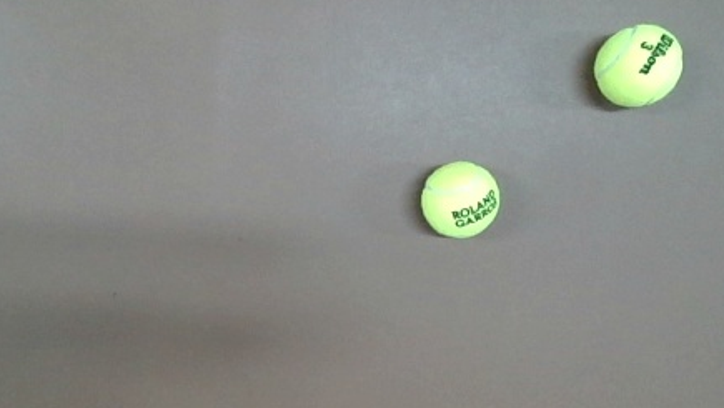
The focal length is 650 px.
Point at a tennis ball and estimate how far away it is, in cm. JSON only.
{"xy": [639, 59], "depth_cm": 53.4}
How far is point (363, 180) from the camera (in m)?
0.614
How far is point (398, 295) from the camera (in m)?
0.632
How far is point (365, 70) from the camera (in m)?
0.597
